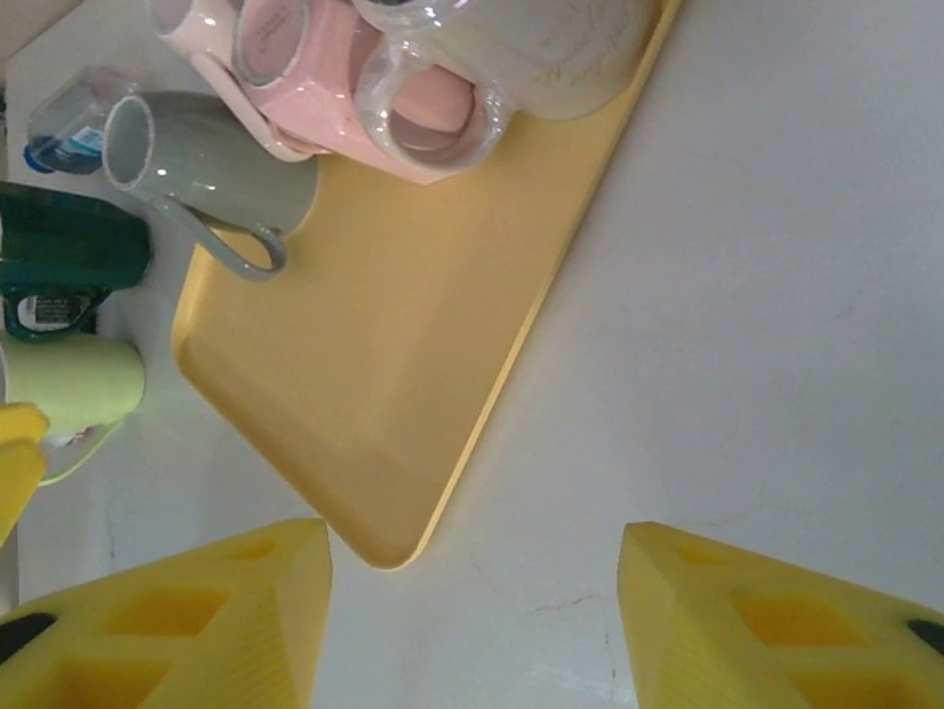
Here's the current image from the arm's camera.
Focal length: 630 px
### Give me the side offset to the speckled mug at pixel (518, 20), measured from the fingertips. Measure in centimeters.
1.5 cm right.

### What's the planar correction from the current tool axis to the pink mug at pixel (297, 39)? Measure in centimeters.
7.0 cm left, 6.1 cm up.

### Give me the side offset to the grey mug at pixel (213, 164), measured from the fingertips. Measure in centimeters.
14.4 cm left.

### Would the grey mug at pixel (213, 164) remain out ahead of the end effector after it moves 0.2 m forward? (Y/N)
Y.

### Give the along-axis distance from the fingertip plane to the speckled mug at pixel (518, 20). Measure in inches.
6.9 in.

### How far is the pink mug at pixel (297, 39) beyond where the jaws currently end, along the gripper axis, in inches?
8.0 in.

